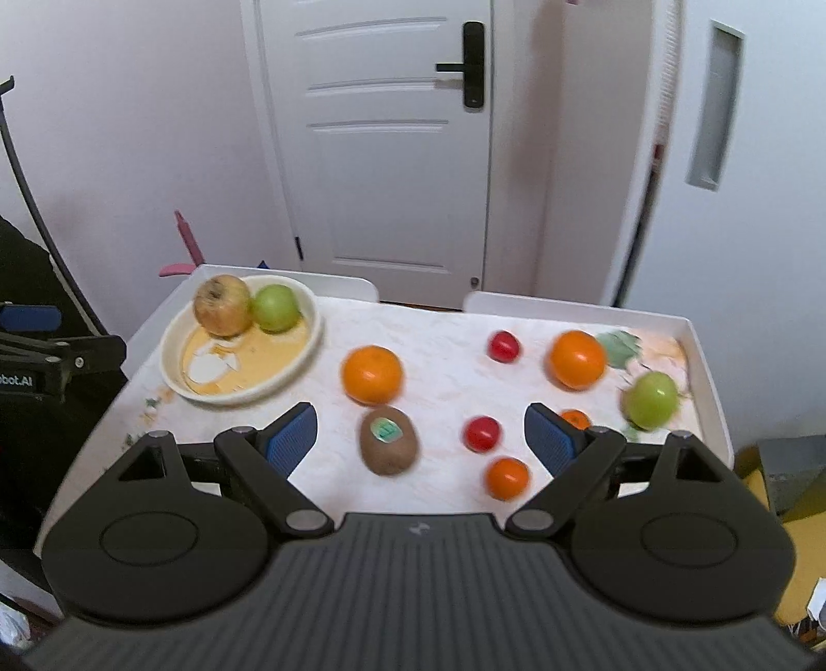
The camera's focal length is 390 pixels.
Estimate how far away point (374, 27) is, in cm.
90.3
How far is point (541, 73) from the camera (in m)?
0.900
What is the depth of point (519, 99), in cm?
97.3
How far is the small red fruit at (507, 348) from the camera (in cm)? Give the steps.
Physical size ≈ 3.3 cm
Opposite edges: (490, 340), (519, 355)
Apparent size = √((519 − 490)² + (355 − 340)²) = 33 px
Distance = focal length × physical size ÷ apparent size = 390 × 3.3 ÷ 33 = 39.0 cm
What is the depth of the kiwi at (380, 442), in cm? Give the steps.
Physical size ≈ 4.6 cm
Opposite edges: (361, 451), (414, 429)
Apparent size = √((414 − 361)² + (451 − 429)²) = 57 px
Distance = focal length × physical size ÷ apparent size = 390 × 4.6 ÷ 57 = 31.5 cm
